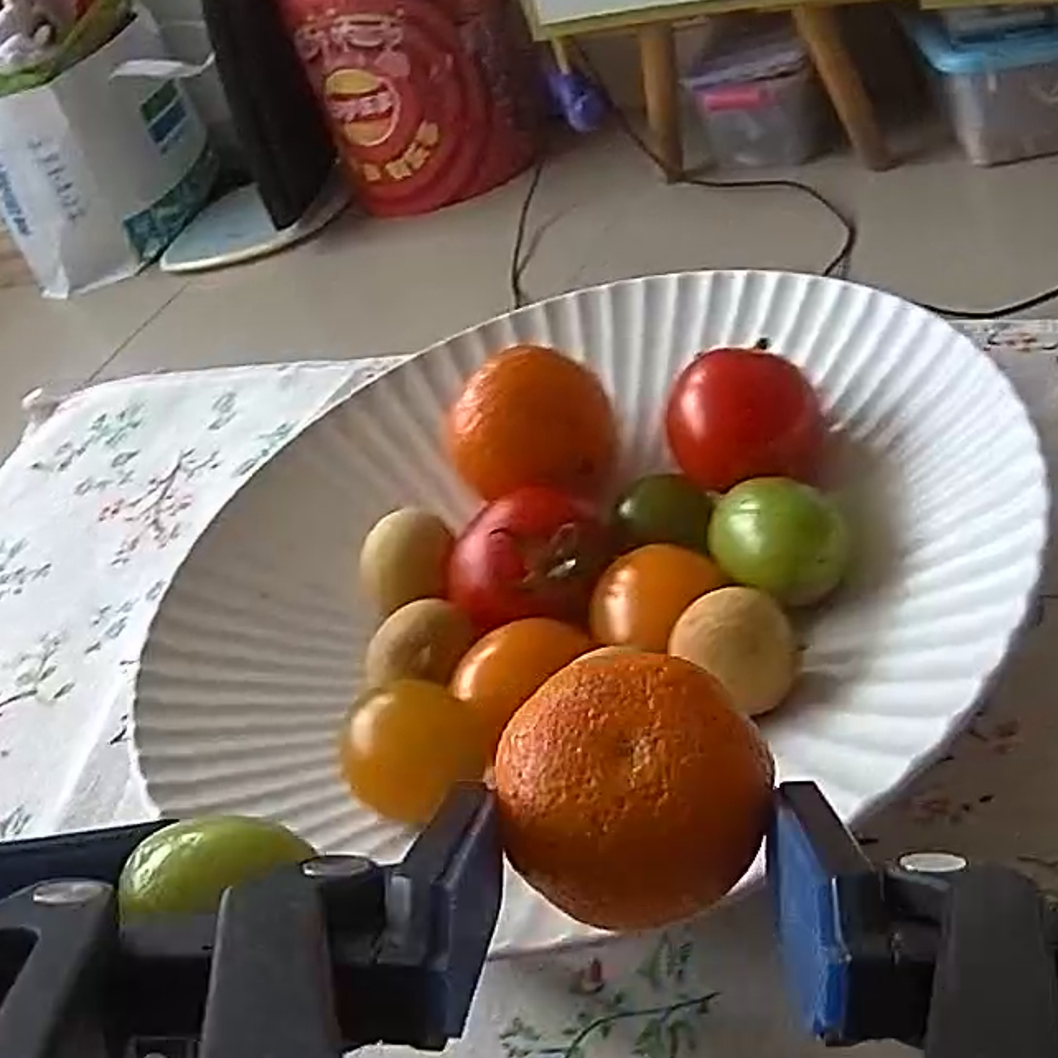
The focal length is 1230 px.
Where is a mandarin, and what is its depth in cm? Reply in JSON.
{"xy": [631, 785], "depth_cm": 12.7}
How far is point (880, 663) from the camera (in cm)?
22.4
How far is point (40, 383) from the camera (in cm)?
136.4
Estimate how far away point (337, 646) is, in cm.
28.6
